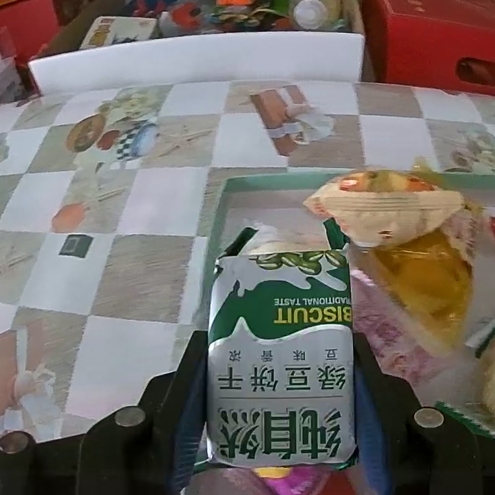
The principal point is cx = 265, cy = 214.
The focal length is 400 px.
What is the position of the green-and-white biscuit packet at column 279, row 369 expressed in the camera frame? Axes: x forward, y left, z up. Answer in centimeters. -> (10.2, -0.2, -3.5)
